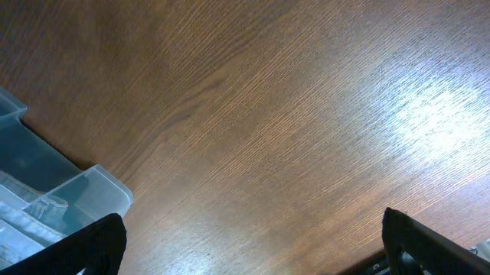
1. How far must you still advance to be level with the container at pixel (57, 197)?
147 mm.
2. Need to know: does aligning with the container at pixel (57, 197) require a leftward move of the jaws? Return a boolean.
true
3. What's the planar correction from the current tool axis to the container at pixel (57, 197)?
Left by 207 mm, then down by 104 mm.
